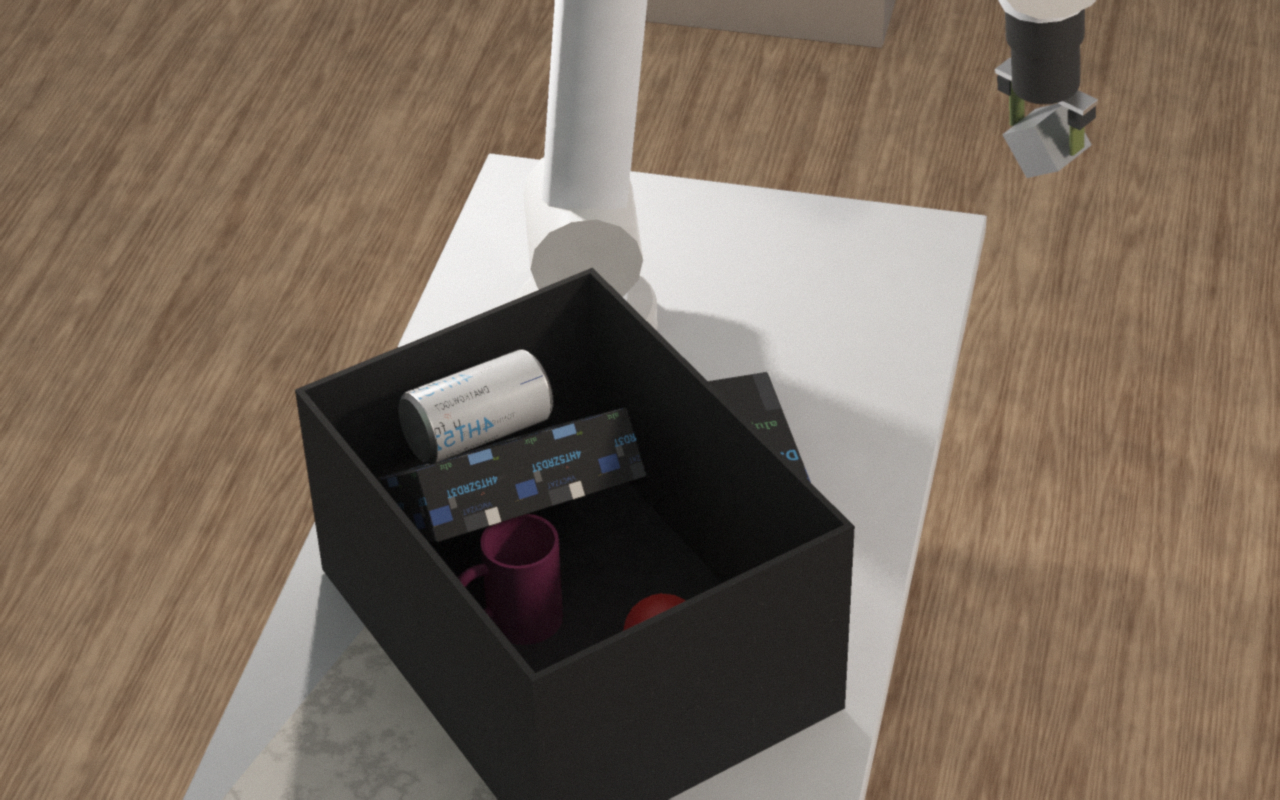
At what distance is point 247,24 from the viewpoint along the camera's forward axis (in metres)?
4.16

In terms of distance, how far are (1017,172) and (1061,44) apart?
1.54 metres

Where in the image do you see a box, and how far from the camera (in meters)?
[517,475], 2.097 meters

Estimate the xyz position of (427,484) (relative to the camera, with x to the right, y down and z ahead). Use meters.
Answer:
(-0.178, 0.071, 2.059)

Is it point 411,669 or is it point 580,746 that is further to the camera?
point 411,669

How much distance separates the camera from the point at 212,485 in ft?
10.87

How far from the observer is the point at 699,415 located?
6.983 feet

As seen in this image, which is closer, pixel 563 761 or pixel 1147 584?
pixel 563 761

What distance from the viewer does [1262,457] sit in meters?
3.31

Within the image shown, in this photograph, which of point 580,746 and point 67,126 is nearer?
point 580,746

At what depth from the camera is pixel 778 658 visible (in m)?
2.01

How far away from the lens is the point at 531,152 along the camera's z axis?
12.693 feet

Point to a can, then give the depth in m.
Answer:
[475,406], 2.114 m

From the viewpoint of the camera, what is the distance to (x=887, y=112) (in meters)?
3.93

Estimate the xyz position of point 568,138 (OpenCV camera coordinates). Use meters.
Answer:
(-0.067, -0.245, 2.306)

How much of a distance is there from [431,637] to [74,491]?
140.9 centimetres

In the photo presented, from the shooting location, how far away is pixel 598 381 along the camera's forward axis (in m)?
2.29

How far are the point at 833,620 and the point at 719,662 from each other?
115mm

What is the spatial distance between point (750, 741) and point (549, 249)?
1.819 feet
